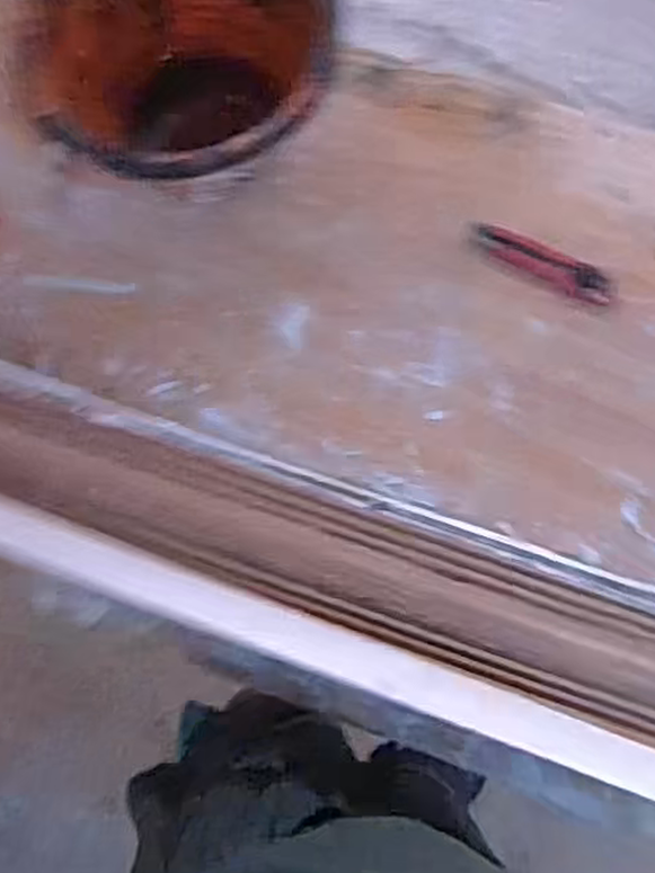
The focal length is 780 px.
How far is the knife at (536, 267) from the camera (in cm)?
73.0
